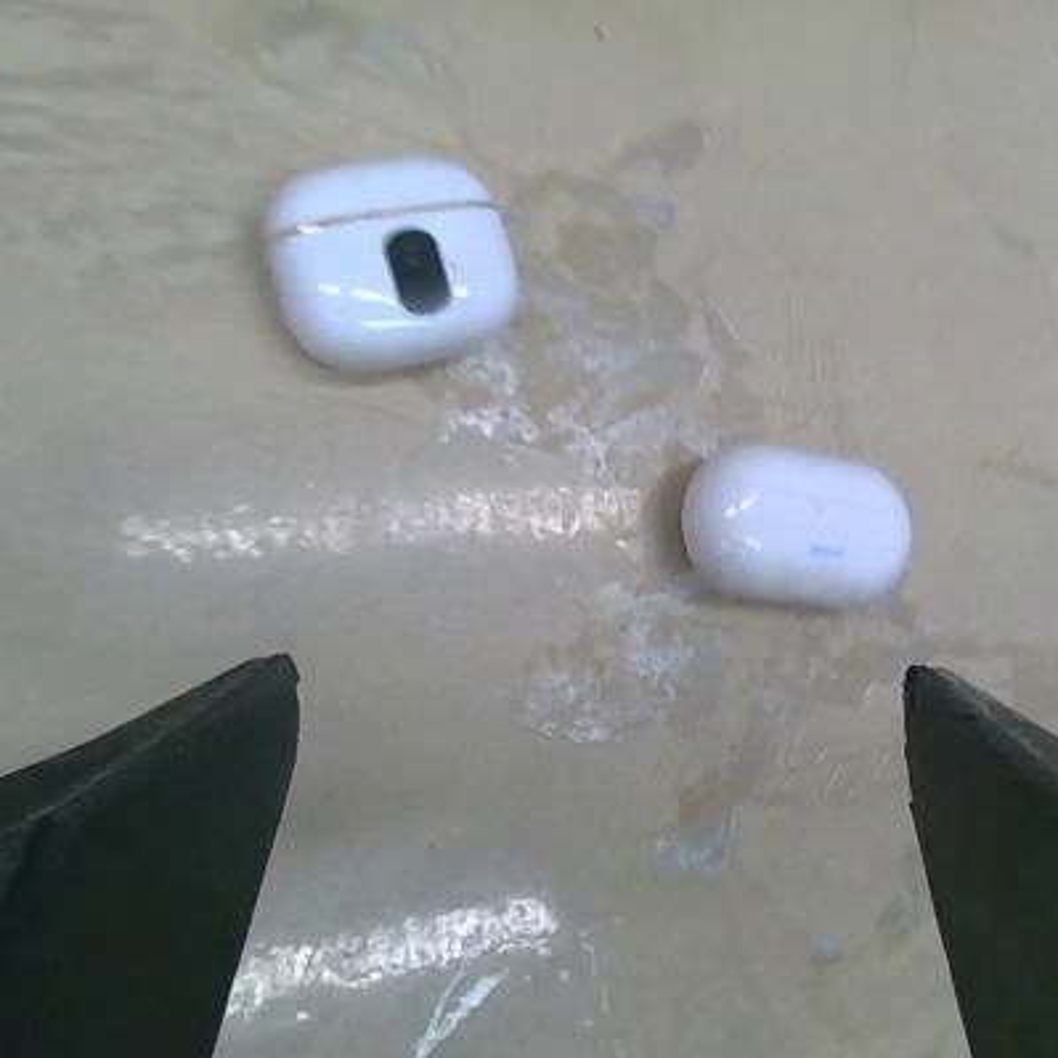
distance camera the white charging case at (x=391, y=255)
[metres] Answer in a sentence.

The white charging case at (x=391, y=255) sits 0.220 m from the camera.

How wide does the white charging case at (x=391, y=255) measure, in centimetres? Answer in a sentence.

The true width of the white charging case at (x=391, y=255) is 5.2 cm.

